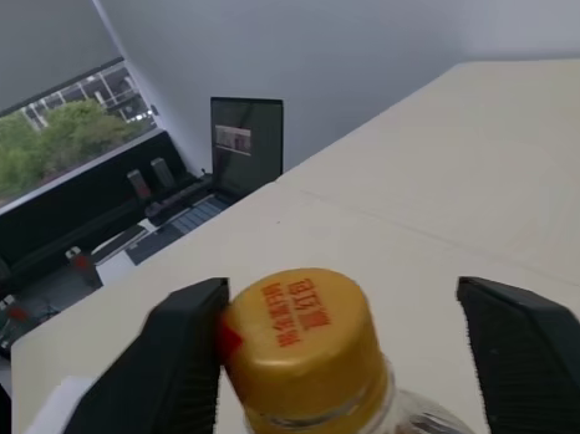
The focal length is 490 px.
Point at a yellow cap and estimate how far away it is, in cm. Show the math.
Position in the image: (306, 364)
Endpoints: (231, 380), (374, 338)
Span in pixels = √((374 − 231)² + (380 − 338)²) = 149 px
Physical span ≈ 2.4 cm
Distance from the camera = focal length × physical span ÷ span in pixels = 490 × 2.4 ÷ 149 = 7.9 cm
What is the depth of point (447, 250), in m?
0.415
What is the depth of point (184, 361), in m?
0.070
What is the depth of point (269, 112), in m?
0.910
